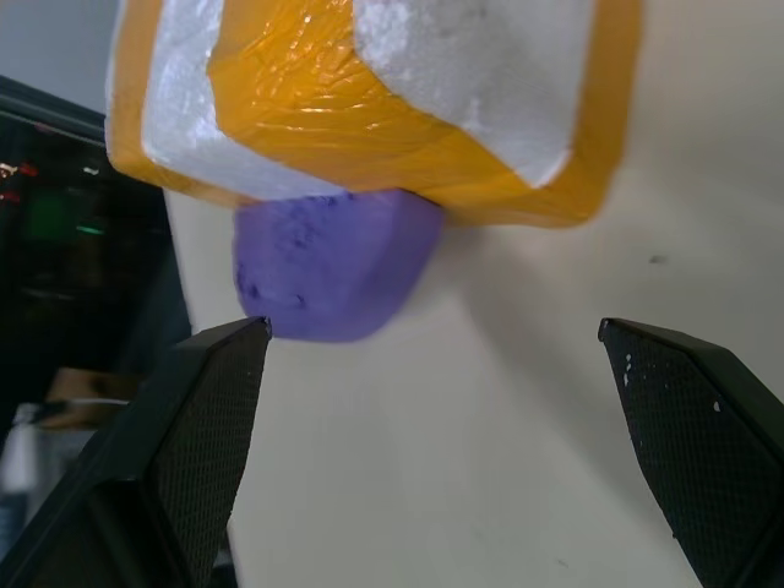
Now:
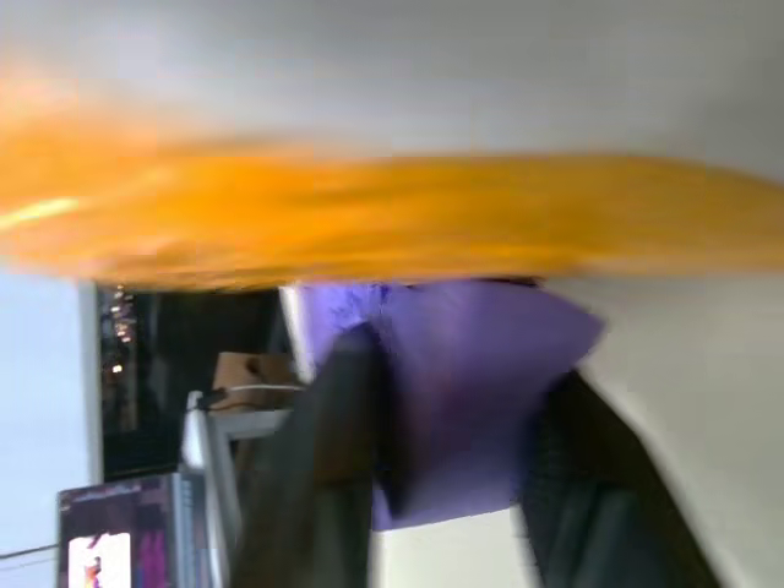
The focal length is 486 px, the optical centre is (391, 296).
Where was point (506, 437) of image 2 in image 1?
[371, 263]
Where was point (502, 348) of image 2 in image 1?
[373, 213]
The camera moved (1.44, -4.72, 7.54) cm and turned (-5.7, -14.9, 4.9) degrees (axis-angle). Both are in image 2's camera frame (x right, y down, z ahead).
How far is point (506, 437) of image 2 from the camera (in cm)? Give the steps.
Same point in image 1: (371, 263)
Lens distortion: small
With the camera's turn undone = (371, 263) rotated by (5.7, 14.9, -4.9) degrees = (495, 209)
Parallax in y = 209 - 437 = -228 px
Pixels from centre = 209 - 296 = -87 px
Depth = (focal length × move down - pixels from centre × move ahead) / parallax = (486 × (-4.72) - (-87) × 7.54) / (-228) = (-2293.92 - (-655.98)) / (-228) = -1637.94 / (-228) = 7.2 cm
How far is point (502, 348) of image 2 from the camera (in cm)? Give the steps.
Same point in image 1: (373, 213)
Lens distortion: small
With the camera's turn undone = (373, 213) rotated by (5.7, 14.9, -4.9) degrees = (493, 156)
Parallax in y = 156 - 348 = -192 px
Pixels from centre = 156 - 296 = -140 px
Depth = (focal length × move down - pixels from centre × move ahead) / parallax = (486 × (-4.72) - (-140) × 7.54) / (-192) = (-2293.92 - (-1055.6)) / (-192) = -1238.32 / (-192) = 6.4 cm
